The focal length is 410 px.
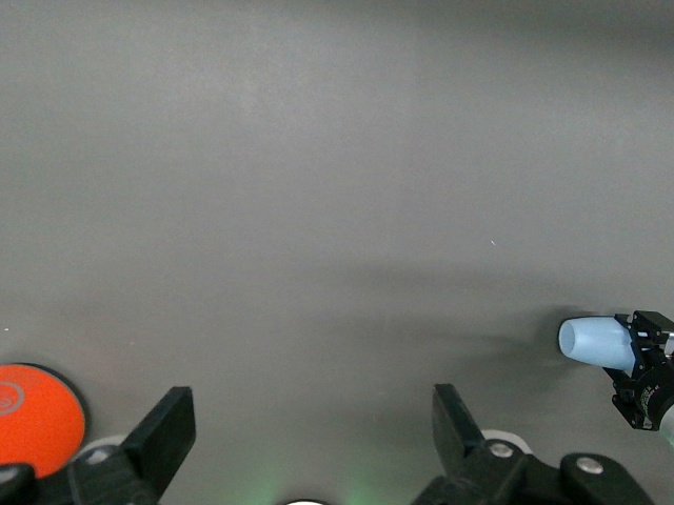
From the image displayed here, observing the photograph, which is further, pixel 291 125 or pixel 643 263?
pixel 643 263

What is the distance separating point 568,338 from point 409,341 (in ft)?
0.732

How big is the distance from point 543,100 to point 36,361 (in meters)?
0.825

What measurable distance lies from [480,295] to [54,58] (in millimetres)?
657

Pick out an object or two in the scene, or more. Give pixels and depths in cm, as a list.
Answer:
- cup [596,342]: 54.9 cm

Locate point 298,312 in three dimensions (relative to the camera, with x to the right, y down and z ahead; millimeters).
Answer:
(-61, 82, 602)

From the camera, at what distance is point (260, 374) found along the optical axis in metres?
0.625

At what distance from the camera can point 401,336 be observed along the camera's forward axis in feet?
2.005

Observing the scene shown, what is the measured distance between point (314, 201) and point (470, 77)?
0.261 metres

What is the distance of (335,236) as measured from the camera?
0.575 metres

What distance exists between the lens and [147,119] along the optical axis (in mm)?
538

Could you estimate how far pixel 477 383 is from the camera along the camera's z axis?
24.78 inches

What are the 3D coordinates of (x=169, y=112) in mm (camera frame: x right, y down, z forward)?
(-226, -192, 536)

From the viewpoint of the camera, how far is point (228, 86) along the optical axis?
52.9 centimetres

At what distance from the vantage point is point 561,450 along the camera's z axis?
0.657 m

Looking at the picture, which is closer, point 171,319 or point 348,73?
point 348,73

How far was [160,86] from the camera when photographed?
1.735 feet

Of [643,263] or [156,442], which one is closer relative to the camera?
[156,442]
